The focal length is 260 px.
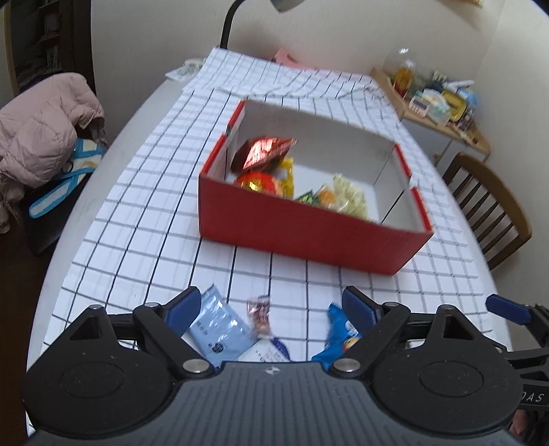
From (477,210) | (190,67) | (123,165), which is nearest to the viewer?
(123,165)

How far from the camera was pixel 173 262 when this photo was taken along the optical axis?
0.979 ft

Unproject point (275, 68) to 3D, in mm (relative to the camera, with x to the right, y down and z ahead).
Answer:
(14, -553, 768)

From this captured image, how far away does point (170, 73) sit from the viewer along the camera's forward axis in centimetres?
66.2

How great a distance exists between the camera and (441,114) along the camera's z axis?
0.778 meters

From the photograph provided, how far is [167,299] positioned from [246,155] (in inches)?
8.58

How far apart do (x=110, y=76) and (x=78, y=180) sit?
54.3 centimetres

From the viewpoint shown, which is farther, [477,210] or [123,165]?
[477,210]

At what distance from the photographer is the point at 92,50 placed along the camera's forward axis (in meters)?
0.715

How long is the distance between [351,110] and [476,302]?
634 mm

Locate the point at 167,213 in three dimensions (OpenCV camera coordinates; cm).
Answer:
(-14.7, -2.1, 34.2)

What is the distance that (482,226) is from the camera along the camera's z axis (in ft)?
2.642

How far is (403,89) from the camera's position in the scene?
2.595 feet

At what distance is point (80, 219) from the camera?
0.303 metres

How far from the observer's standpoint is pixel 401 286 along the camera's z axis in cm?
34.0

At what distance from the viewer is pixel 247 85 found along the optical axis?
66.9 cm

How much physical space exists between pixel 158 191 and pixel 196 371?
356 mm

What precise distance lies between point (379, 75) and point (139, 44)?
3.309 feet

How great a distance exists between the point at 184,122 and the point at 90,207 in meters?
0.278

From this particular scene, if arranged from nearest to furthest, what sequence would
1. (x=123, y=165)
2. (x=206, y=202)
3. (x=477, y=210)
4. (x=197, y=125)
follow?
1. (x=206, y=202)
2. (x=123, y=165)
3. (x=197, y=125)
4. (x=477, y=210)

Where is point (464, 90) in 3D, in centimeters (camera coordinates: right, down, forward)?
(93.9, -67.1, 84.5)

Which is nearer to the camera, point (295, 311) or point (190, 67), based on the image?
point (295, 311)

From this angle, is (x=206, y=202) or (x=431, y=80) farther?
(x=431, y=80)
